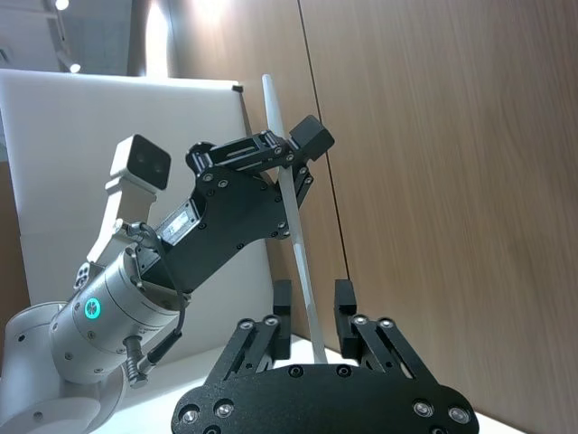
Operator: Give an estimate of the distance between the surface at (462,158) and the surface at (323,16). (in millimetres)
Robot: 366 millimetres
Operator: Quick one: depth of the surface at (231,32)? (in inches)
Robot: 38 inches
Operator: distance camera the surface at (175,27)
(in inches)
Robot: 61 inches
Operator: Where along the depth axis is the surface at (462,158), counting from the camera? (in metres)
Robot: 0.41 metres
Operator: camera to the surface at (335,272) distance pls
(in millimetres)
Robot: 692 millimetres
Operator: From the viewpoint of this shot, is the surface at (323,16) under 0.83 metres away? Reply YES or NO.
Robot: YES
